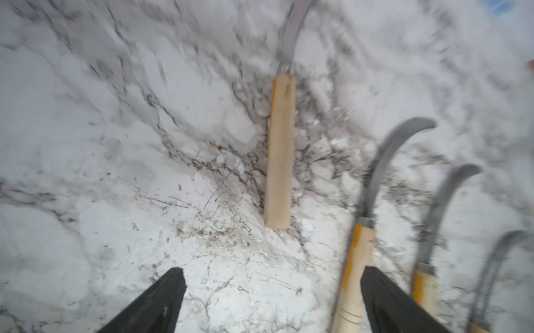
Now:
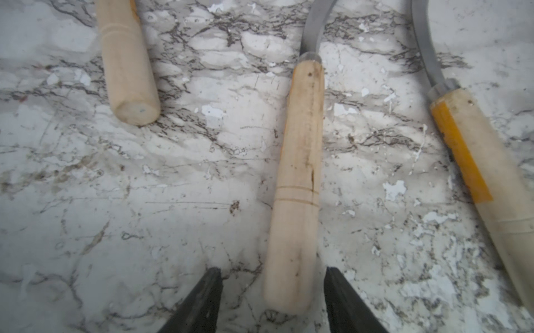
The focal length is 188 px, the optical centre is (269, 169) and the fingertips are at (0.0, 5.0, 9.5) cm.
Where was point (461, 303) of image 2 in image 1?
out of view
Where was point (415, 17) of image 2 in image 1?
[441, 203]
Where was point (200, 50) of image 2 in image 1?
[315, 175]
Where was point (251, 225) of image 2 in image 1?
[303, 304]
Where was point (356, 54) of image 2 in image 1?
[397, 216]
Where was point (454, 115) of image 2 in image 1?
[423, 288]
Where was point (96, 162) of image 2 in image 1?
[234, 235]
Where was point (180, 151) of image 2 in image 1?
[282, 246]
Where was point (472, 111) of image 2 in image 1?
[432, 292]
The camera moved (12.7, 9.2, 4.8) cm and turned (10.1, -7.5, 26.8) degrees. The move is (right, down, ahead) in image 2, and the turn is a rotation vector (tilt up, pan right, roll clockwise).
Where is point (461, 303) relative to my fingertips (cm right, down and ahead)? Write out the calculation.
In image 1: out of view, so can't triangulate
Estimated depth ≈ 10.5 cm
Right of the camera ≈ 10.8 cm
Down from the camera ≈ 7.0 cm
Offset = (right, down, depth) - fingertips = (10.8, 7.0, 10.5) - (0.0, 5.0, 9.5) = (10.8, 2.0, 1.0) cm
If I closed now, would that point be between the fingertips? no
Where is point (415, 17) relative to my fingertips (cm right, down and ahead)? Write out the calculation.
In image 1: (441, 203)
Lens distortion: small
Corrected for the turn = (441, 203) rotated by (-10.1, 7.5, -26.8) degrees = (499, 142)
Parallax in y = 142 - 17 = 125 px
Pixels from centre = 142 - 169 = -27 px
Depth = (focal length × move down - pixels from centre × move ahead) / parallax = (188 × 9.2 - (-27) × 4.8) / 125 = (1729.6 - (-129.6)) / 125 = 1859.2 / 125 = 14.9 cm
Right of the camera ≈ 11.5 cm
Down from the camera ≈ -11.4 cm
Offset = (right, down, depth) - fingertips = (11.5, -11.4, 14.9) - (0.0, 5.0, 9.5) = (11.5, -16.4, 5.4) cm
If I closed now, would that point be between the fingertips? no
